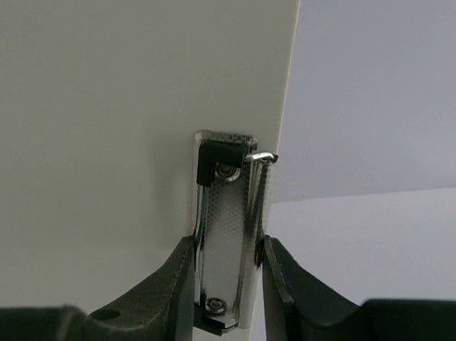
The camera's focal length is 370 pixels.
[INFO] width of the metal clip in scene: 2.7 cm
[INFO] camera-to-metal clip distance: 13.4 cm
